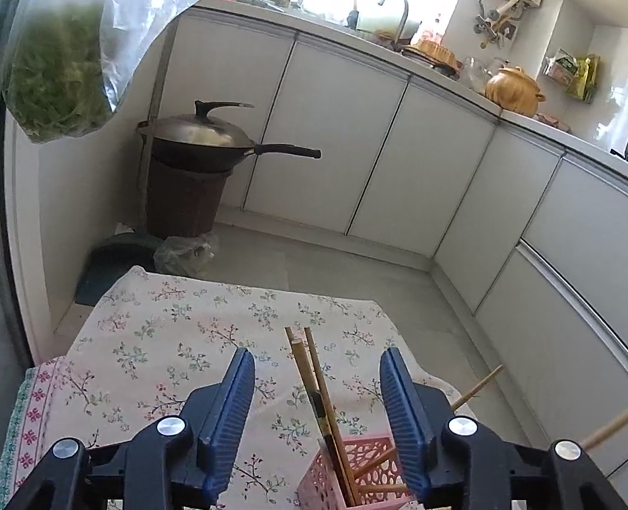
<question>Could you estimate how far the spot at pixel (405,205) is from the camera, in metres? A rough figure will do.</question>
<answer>The spot at pixel (405,205) sits about 1.35 metres away.</answer>
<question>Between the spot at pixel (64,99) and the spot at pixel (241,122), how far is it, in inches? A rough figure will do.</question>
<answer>roughly 40 inches</answer>
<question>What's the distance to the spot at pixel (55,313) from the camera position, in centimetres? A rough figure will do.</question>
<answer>Around 65 centimetres.</answer>
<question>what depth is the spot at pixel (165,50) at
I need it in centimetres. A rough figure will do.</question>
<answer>93 centimetres.</answer>
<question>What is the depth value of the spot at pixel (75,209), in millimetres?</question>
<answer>I'd estimate 673 millimetres.</answer>
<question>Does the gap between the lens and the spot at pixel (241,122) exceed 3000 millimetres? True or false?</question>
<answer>false</answer>
